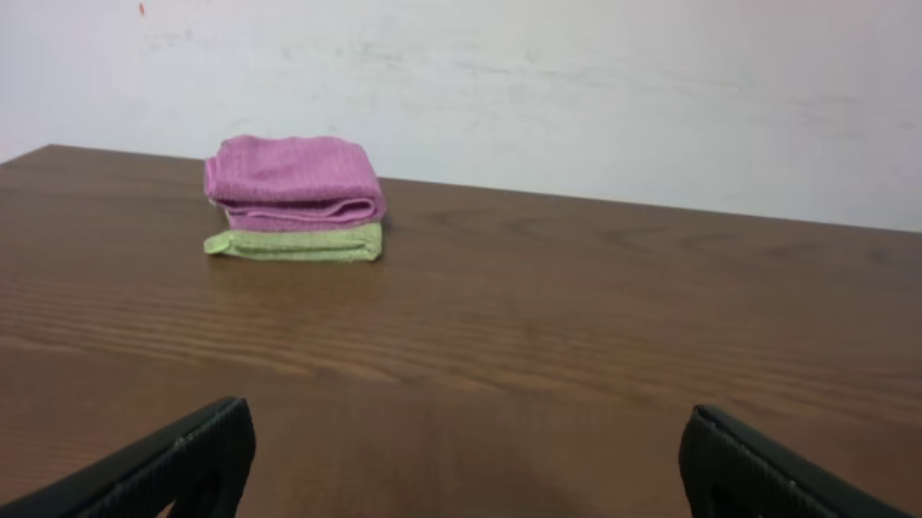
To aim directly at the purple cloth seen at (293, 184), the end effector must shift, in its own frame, down.
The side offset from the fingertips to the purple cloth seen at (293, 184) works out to 15.8 centimeters to the left.
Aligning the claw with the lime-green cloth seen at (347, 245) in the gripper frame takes 10.9 centimeters to the left and 10.9 centimeters down.
